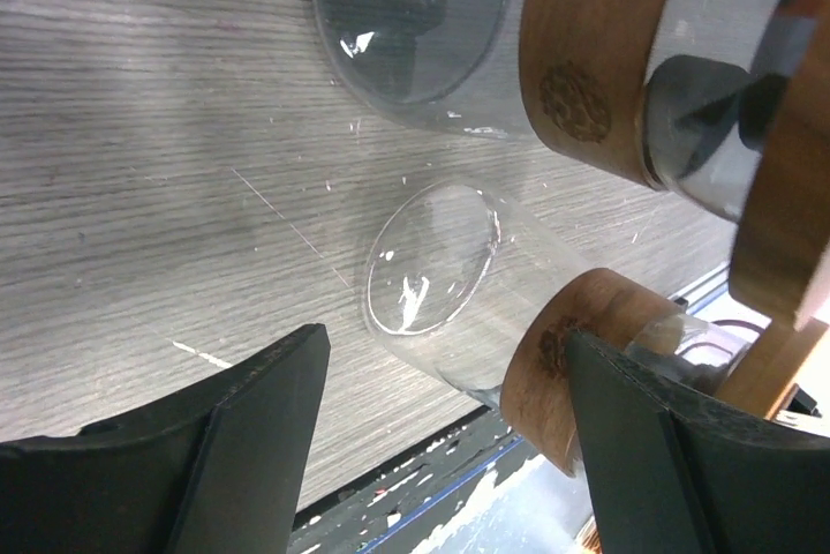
1. Would the tool's pointing direction hit within 0.036 m of the round wooden collar at (586, 37)? (Y/N)
N
2. Please estimate how far the round wooden collar at (586, 37) lies ahead of the gripper tips along its pointing axis.
0.012 m
